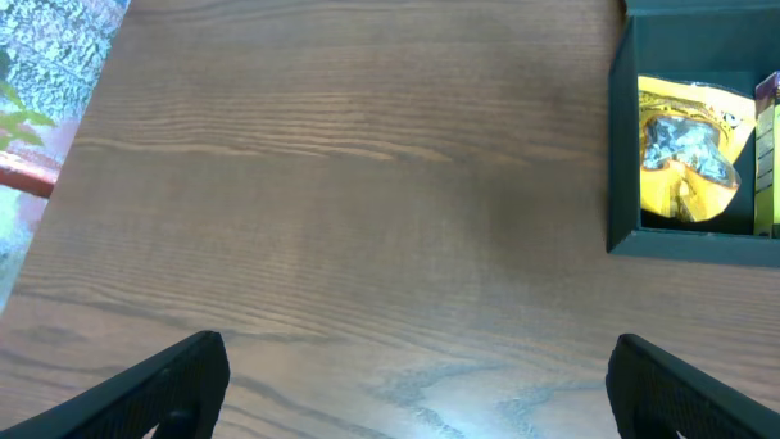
[request] Tell me the along-axis distance from the gripper's tips to the box at [720, 32]. In cm, please.
[reply] 28.9
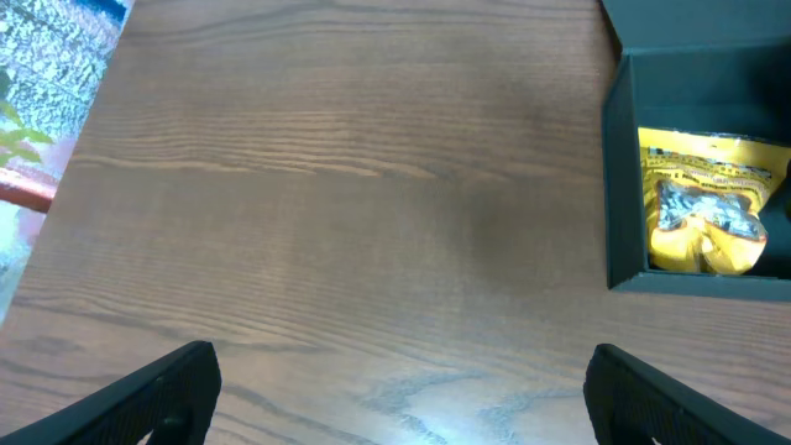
[request] Tell me the along-axis distance from the gripper's tips to the yellow candy bag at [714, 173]. In cm, please.
[reply] 22.9
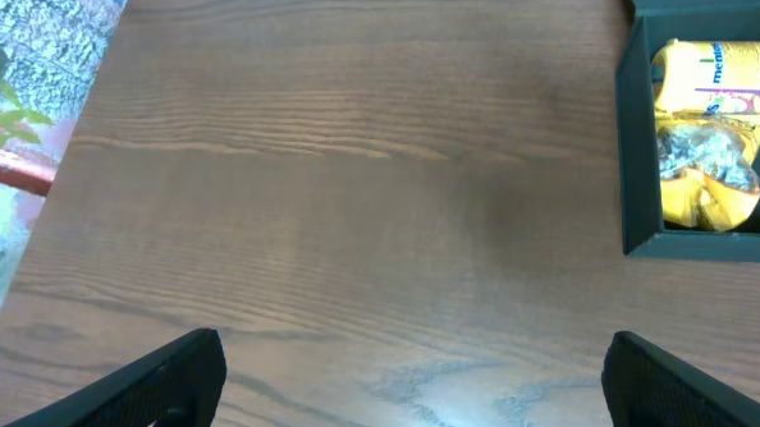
[request] Tell me the along-axis distance from the gripper's tips to the box at [727, 8]. In cm, please.
[reply] 27.8
